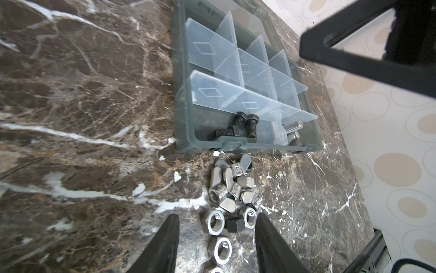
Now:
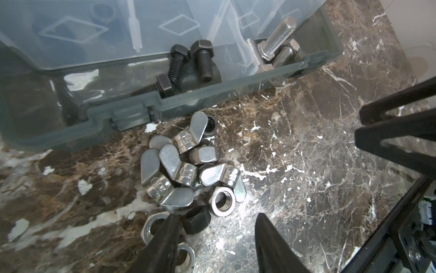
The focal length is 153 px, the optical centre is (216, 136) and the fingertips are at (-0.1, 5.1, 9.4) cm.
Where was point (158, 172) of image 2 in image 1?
[221, 183]
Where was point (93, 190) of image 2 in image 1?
[181, 181]
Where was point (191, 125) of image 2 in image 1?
[241, 161]
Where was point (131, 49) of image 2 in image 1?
[219, 105]
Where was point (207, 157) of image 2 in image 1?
[251, 183]
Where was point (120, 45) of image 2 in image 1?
[218, 102]
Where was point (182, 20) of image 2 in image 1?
[253, 104]
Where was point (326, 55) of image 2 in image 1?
[315, 147]
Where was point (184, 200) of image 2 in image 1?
[231, 208]
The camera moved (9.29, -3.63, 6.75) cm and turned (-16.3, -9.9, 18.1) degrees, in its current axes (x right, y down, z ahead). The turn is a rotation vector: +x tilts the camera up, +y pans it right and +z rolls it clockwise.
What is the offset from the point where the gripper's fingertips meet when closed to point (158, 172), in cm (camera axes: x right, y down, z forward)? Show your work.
Same point in image 1: (221, 183)
Lens distortion: small
With the camera's turn undone = (221, 183) rotated by (16.3, 9.9, -18.1) degrees = (254, 131)
Parallax in x = 254 - 158 = 96 px
Pixels from centre = 254 - 216 = 38 px
Depth = (focal length · move right - pixels from centre · move ahead) / parallax = (153 · 9.29 - 38 · 6.75) / 96 = (1421.37 - 256.5) / 96 = 1164.87 / 96 = 12.1 cm
Right of the camera ≈ -4.5 cm
Down from the camera ≈ 2.7 cm
From the fingertips = (right, down, depth) - fingertips = (-4.5, 2.7, 12.1) - (-0.1, 5.1, 9.4) = (-4.4, -2.4, 2.7) cm
Is that point where the fingertips would close? no
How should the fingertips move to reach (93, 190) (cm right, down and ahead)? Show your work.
Same point in image 1: (181, 181)
Lens distortion: small
With the camera's turn undone = (181, 181) rotated by (16.3, 9.9, -18.1) degrees = (217, 140)
Parallax in x = 217 - 93 = 124 px
Pixels from centre = 217 - 216 = 1 px
Depth = (focal length · move right - pixels from centre · move ahead) / parallax = (153 · 9.29 - 1 · 6.75) / 124 = (1421.37 - 6.75) / 124 = 1414.62 / 124 = 11.4 cm
Right of the camera ≈ -9.1 cm
Down from the camera ≈ 3.8 cm
From the fingertips = (right, down, depth) - fingertips = (-9.1, 3.8, 11.4) - (-0.1, 5.1, 9.4) = (-9.0, -1.3, 2.0) cm
Is that point where the fingertips would close? no
